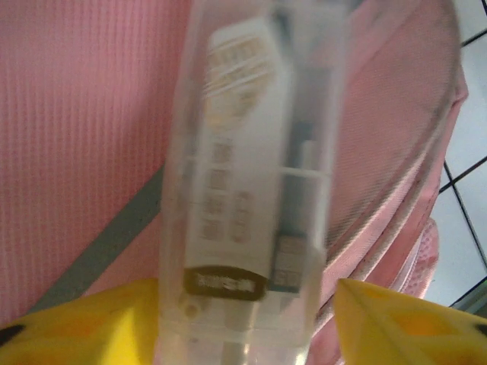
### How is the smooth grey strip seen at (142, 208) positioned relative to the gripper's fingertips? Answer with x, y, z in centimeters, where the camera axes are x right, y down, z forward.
[-3.6, -2.6, 1.0]

